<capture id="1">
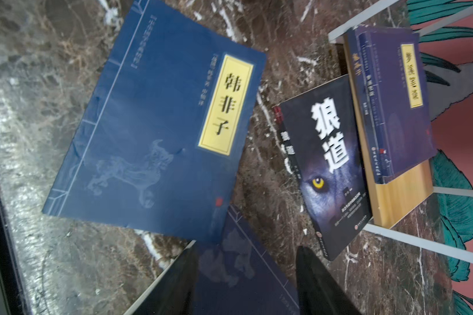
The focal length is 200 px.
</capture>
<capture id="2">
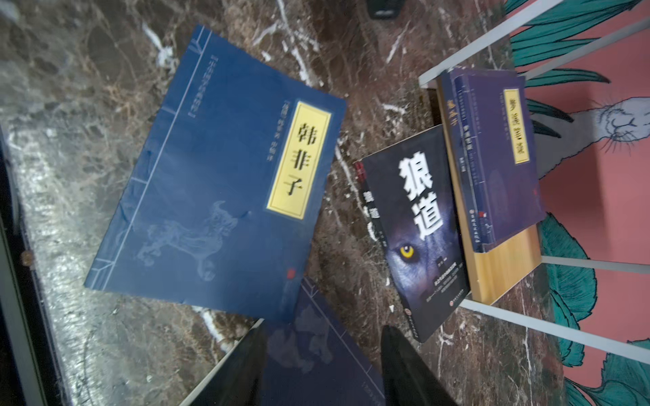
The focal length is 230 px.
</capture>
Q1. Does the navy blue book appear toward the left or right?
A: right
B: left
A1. B: left

